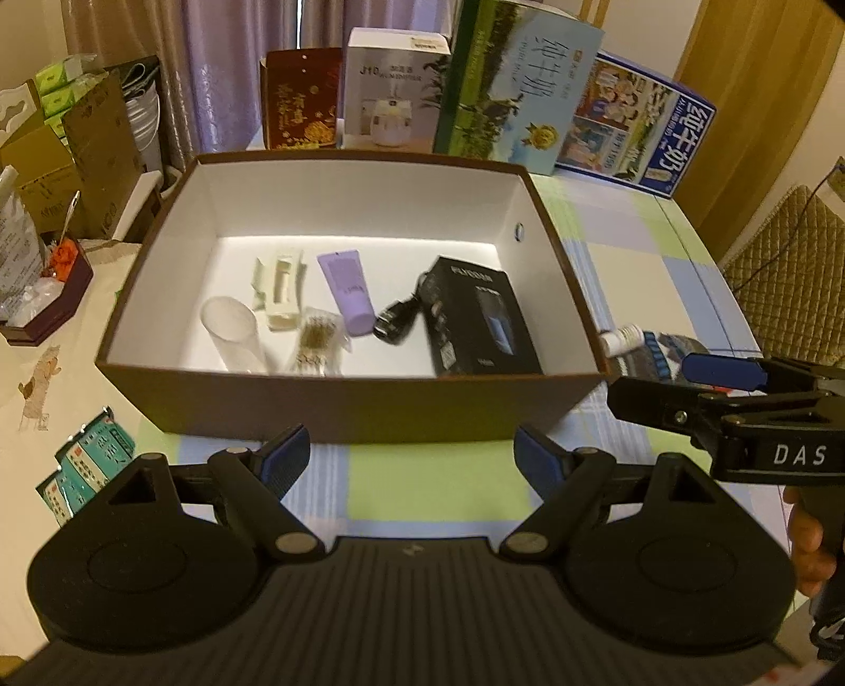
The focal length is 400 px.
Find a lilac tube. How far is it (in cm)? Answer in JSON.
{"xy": [341, 267], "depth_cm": 38.9}
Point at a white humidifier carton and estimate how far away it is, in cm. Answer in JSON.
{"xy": [394, 77], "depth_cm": 43.2}
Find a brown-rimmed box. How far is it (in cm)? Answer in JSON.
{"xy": [406, 210], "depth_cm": 40.6}
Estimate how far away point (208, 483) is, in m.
0.085
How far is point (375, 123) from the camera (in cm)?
49.0
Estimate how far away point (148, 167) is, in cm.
110.3
